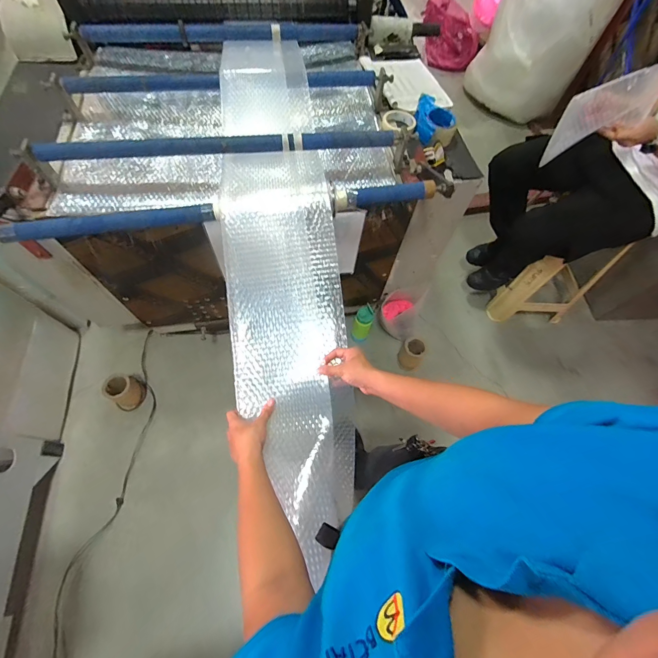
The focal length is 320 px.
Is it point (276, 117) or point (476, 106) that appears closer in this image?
point (276, 117)

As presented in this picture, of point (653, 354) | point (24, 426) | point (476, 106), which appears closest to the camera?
point (24, 426)

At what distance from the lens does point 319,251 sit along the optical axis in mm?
642

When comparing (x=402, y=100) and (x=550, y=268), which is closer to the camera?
(x=402, y=100)

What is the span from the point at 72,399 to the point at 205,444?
0.561m

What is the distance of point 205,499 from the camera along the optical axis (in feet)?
3.906

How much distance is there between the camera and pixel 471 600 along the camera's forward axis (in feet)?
0.620

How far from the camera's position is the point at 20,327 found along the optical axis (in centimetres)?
109.3

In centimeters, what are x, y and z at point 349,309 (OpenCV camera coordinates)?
(8.3, -7.9, 128.0)

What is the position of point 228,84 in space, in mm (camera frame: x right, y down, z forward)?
(-263, -637, 832)

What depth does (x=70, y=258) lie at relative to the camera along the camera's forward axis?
905 mm

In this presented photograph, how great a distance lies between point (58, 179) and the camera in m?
0.754

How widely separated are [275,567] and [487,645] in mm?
246

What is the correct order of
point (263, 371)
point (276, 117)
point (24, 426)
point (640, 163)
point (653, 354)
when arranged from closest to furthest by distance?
point (263, 371) → point (276, 117) → point (640, 163) → point (24, 426) → point (653, 354)

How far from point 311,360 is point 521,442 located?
39.8 cm

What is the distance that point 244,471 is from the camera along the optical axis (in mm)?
462

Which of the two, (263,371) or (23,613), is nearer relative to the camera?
(263,371)

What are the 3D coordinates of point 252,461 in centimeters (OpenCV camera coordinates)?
(-11.5, 19.8, 47.7)

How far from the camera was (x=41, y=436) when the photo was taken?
113.2cm

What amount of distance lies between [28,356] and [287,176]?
111.9cm

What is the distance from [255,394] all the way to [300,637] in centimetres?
40.5

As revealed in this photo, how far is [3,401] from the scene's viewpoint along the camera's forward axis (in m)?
1.007

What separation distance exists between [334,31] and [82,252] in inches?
39.71
